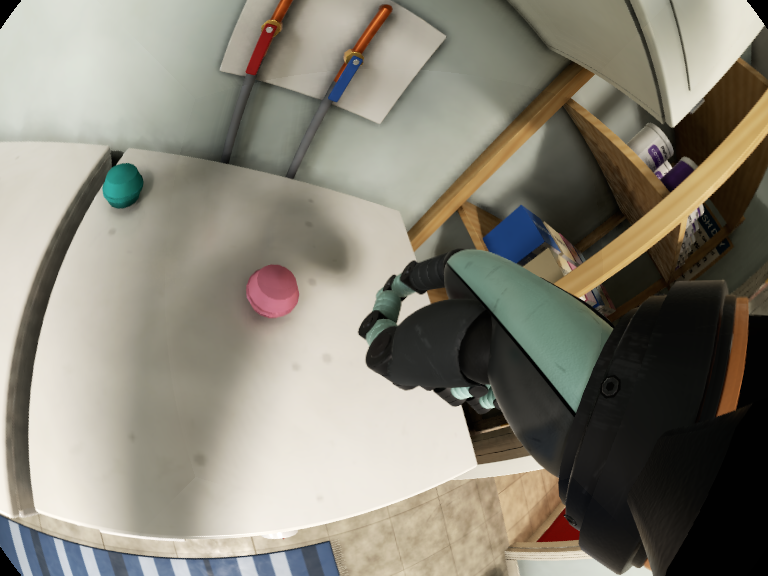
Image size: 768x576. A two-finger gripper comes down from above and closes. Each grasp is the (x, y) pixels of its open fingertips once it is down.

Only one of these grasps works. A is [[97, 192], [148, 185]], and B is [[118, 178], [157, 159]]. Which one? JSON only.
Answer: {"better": "A", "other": "finger_hits_object"}

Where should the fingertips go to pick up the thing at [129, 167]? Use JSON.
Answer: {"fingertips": [[102, 202], [144, 177]]}

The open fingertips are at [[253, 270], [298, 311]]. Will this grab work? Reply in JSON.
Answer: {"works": true}

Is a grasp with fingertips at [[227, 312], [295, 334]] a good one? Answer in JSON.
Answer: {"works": false, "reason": "misses"}

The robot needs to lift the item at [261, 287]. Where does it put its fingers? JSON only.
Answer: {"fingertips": [[238, 280], [303, 309]]}

